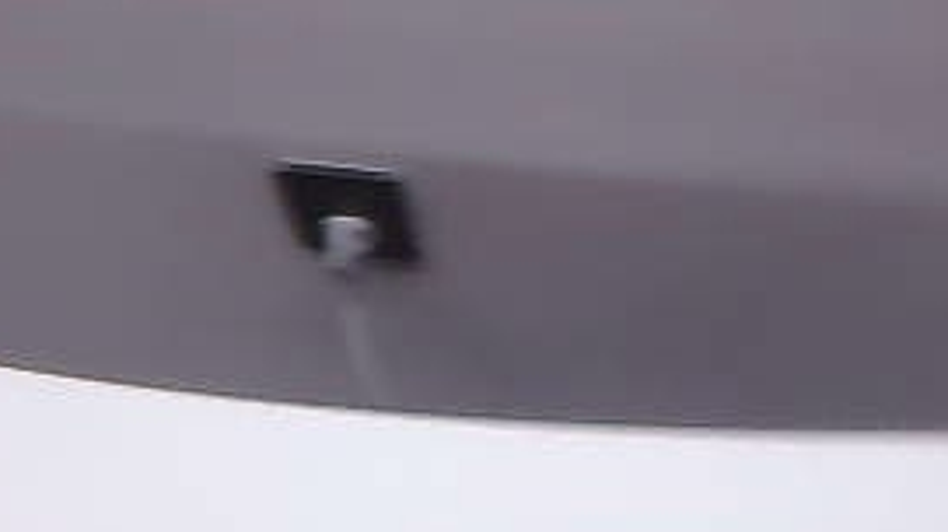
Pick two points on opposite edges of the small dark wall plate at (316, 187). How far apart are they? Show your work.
True size ≈ 8.7 cm
Edges: (284, 204), (413, 220)
Size in the image = √((413 − 284)² + (220 − 204)²) = 130 px
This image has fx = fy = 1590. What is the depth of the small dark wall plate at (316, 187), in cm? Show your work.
Depth = focal length × true size / size in the image = 1590 × 8.7 / 130 = 106.4 cm
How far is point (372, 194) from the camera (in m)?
1.013
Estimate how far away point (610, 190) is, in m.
0.954
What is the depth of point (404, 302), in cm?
108.7
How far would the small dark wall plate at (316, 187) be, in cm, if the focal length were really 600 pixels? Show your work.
Depth = focal length × true size / size in the image = 600 × 8.7 / 130 = 40.2 cm
